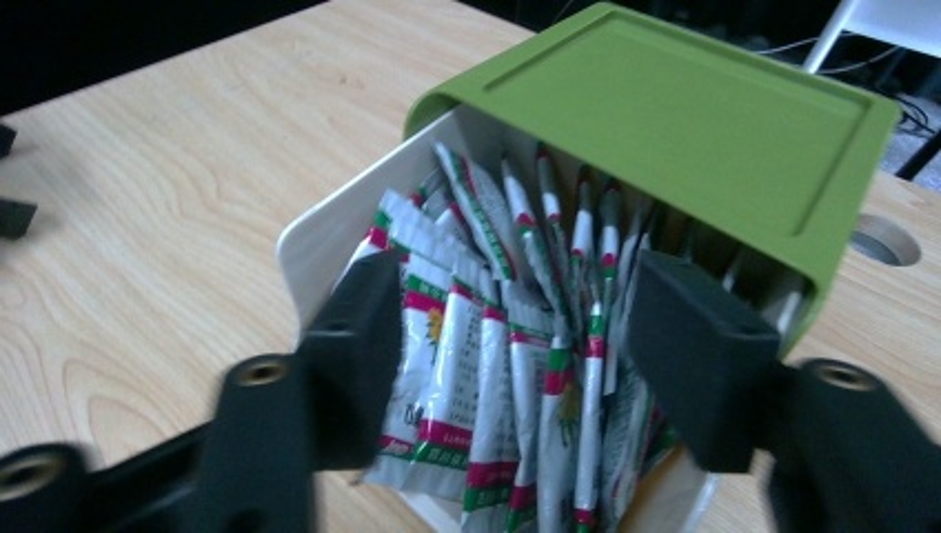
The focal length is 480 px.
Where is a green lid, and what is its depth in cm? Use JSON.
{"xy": [740, 138], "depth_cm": 17.2}
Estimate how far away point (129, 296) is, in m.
0.270
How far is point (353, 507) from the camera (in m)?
0.202
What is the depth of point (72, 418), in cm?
22.3
